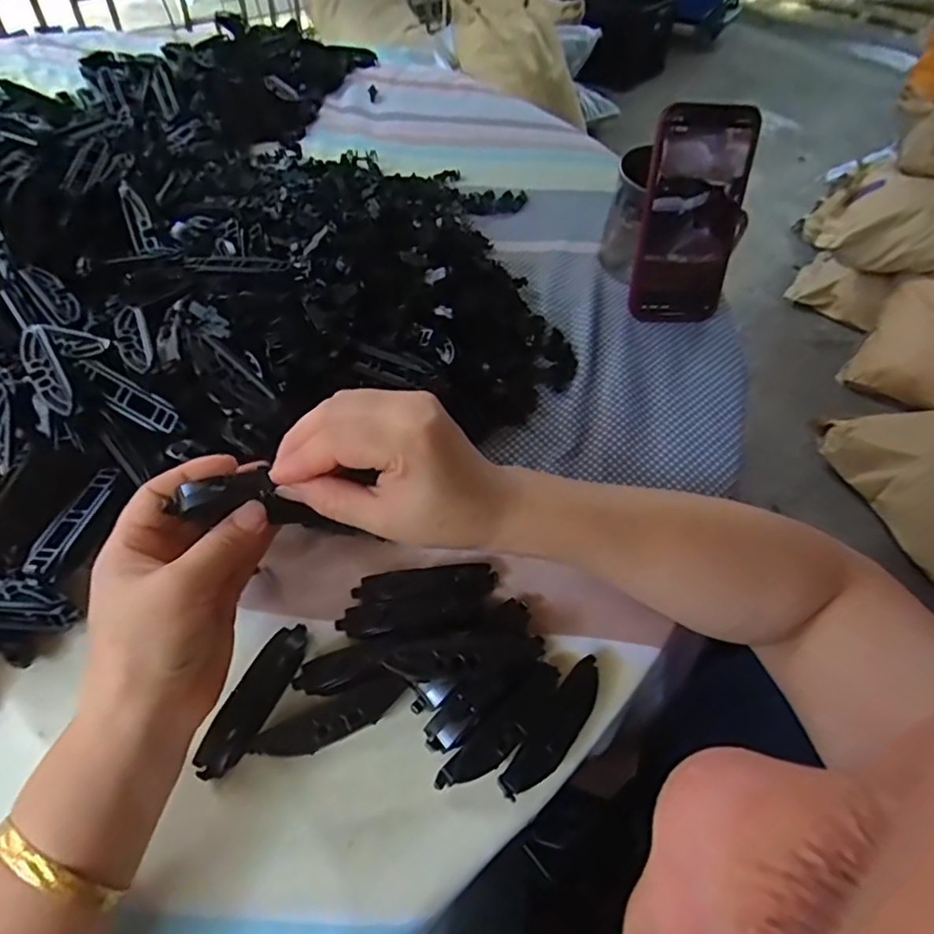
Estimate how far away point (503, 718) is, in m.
0.30
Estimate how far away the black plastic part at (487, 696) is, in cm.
31.2
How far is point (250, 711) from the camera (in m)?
0.30
